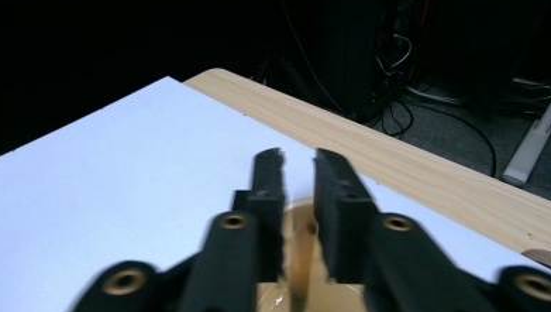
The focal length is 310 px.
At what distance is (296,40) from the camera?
51.27 inches

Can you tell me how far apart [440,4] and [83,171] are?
1538 mm

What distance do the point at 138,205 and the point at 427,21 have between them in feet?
5.206

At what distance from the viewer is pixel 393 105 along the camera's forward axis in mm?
1538

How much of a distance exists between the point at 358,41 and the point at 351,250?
4.207 ft

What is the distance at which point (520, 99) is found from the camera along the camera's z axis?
1.413 meters

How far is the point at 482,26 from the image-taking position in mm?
1170

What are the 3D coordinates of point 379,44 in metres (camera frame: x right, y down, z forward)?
(0.431, -0.461, 1.269)

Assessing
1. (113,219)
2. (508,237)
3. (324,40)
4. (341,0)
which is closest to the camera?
(508,237)

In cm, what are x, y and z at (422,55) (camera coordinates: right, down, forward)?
(72.4, -49.5, 152.0)

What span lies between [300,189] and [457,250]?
140 millimetres

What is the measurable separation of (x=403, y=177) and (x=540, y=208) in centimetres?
12.0

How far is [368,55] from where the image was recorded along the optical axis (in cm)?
123.3

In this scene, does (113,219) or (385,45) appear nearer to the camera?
(113,219)

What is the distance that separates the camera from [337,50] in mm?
1295

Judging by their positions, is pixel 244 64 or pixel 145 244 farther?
pixel 244 64

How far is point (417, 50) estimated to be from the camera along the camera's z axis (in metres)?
1.478

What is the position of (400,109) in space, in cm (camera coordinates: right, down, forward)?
(61.3, -22.8, 151.0)

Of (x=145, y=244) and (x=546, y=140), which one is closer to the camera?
(x=145, y=244)

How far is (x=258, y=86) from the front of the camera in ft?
1.653

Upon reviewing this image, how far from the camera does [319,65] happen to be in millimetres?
1387

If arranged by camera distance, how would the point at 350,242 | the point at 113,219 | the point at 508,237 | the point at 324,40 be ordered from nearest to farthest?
the point at 350,242
the point at 508,237
the point at 113,219
the point at 324,40

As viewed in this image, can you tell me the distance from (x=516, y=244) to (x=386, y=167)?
0.421 ft
